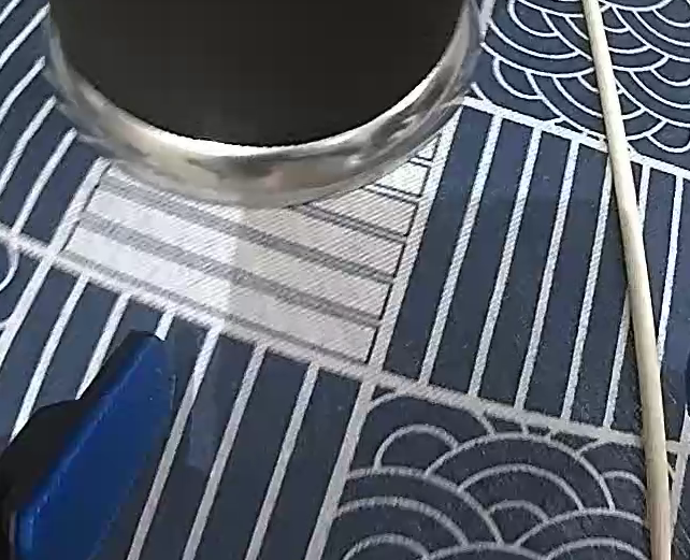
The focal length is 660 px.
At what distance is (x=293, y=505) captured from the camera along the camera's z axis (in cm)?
12.9

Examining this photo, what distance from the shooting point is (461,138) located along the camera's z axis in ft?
0.522

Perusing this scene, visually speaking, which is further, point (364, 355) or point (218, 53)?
point (364, 355)

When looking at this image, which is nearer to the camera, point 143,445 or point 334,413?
point 143,445

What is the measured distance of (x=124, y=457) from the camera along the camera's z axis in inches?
3.89

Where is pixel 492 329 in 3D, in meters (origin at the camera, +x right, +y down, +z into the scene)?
(0.032, 0.011, 0.144)

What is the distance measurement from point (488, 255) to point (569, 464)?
0.169ft

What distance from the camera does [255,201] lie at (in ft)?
0.488

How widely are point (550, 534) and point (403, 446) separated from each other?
0.037 meters

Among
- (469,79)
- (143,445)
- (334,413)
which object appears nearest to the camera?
(143,445)

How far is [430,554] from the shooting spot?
127 millimetres

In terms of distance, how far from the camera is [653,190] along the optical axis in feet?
0.521

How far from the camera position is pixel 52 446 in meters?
0.085

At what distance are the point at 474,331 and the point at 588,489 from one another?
0.144 ft

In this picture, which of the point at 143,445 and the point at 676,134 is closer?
the point at 143,445

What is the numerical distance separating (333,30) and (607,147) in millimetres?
88

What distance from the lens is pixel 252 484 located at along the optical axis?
12.9 cm

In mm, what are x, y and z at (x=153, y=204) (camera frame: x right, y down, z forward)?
(-44, -16, 146)

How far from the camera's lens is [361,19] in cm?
11.3

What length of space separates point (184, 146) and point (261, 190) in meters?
0.020

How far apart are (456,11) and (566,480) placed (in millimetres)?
108

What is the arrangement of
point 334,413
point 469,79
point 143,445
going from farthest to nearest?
point 469,79
point 334,413
point 143,445

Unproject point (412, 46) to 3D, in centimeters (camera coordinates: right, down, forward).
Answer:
(1.4, -4.8, 13.1)
